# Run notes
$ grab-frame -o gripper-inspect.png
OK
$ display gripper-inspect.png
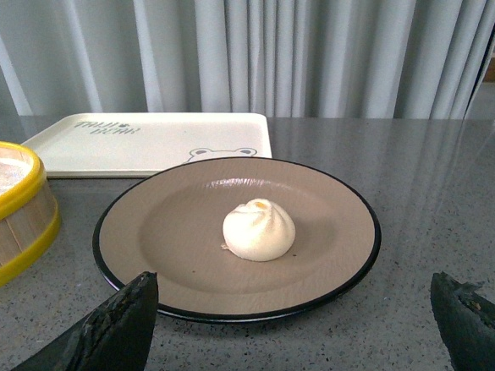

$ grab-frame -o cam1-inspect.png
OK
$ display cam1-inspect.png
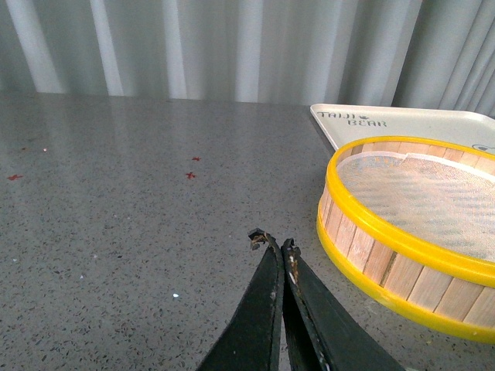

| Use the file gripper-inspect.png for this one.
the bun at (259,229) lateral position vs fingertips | left 0.7 cm |
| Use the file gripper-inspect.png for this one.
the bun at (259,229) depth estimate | 25.1 cm |
